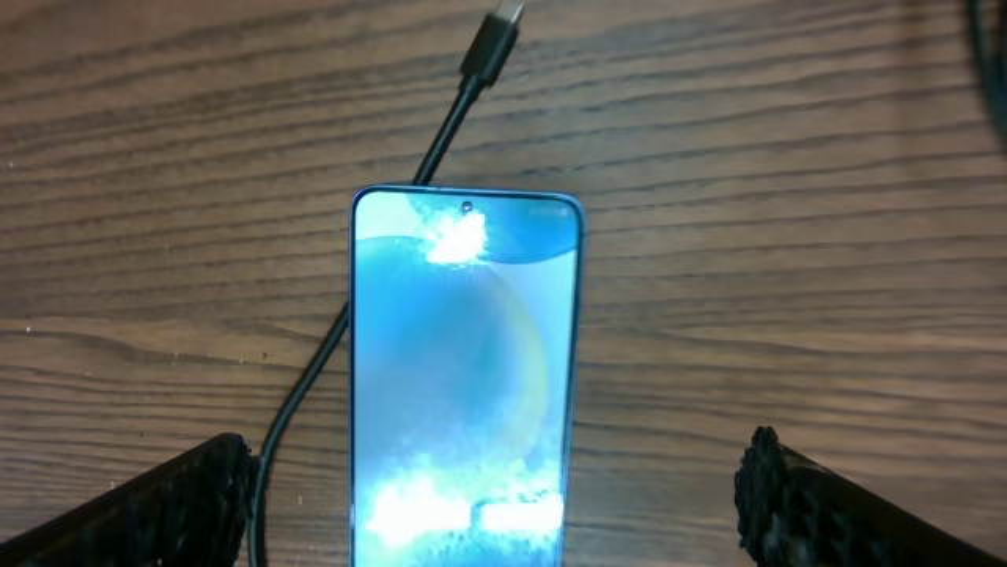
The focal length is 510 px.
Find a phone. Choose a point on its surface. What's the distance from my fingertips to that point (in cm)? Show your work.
Where the fingertips would meet: pixel (499, 465), depth ≈ 9.5 cm
Phone: pixel (466, 254), depth ≈ 16.4 cm
Ahead = object depth − fingertip depth = 16.4 − 9.5 = 6.9 cm
Right of the fingertips ≈ -1.1 cm
Down from the fingertips ≈ -4.3 cm
Straight-line distance = √(ahead² + right² + down²) = √(6.9² + (-1.1)² + (-4.3)²) = 8.2 cm
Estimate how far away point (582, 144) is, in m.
0.172
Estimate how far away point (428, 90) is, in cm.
17.1
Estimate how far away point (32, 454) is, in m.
0.192
